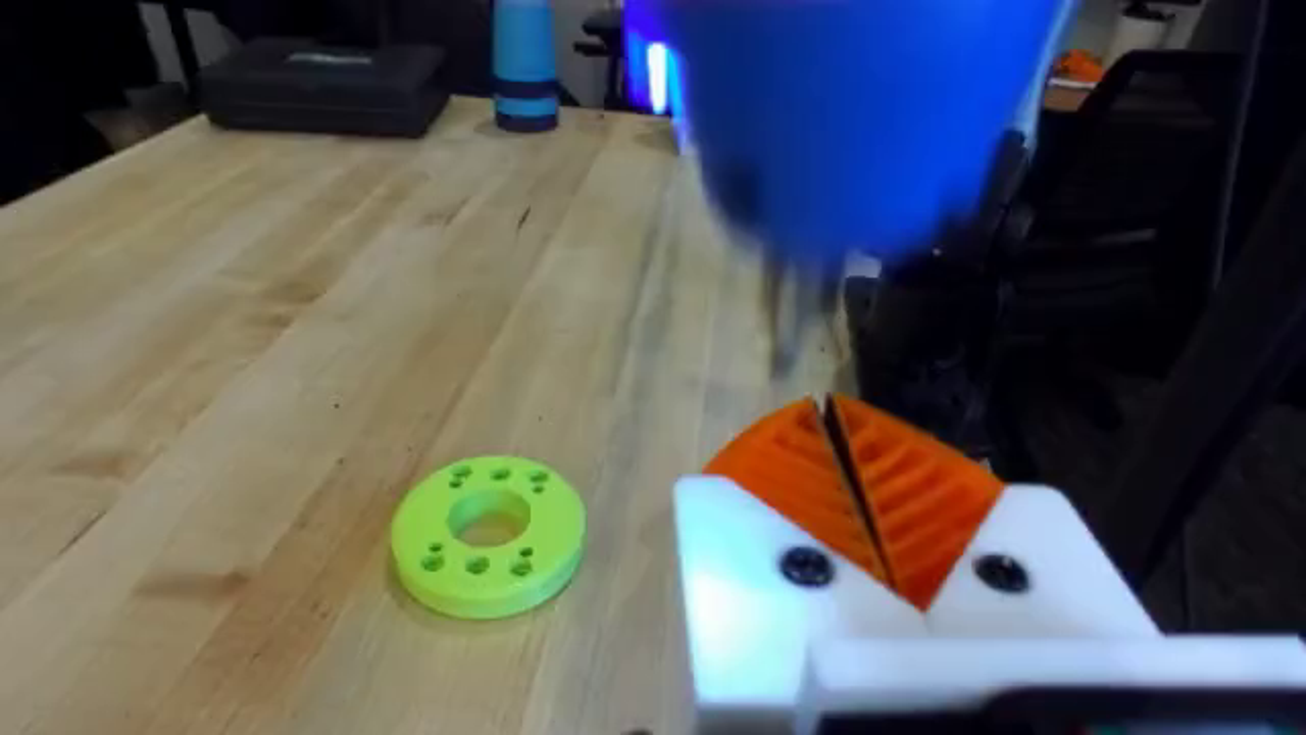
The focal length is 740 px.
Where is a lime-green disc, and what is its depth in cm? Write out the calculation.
Location: (482, 582)
Edges: (392, 537), (584, 537)
Span in the image = 584 − 392 = 192 px
Physical span ≈ 8.6 cm
Distance = focal length × physical span ÷ span in the image = 740 × 8.6 ÷ 192 = 33.1 cm
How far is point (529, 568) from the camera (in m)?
0.328
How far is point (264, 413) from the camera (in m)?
0.425
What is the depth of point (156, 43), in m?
2.271
